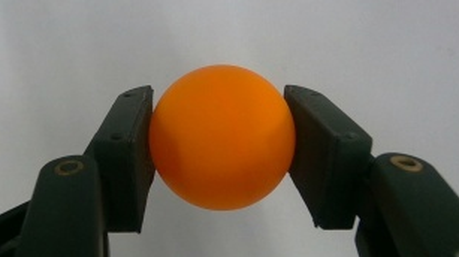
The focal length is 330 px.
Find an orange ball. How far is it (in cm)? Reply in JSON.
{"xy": [220, 126], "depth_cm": 8.9}
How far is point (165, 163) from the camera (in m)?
0.094
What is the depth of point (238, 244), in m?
0.172
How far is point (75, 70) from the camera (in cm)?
17.7
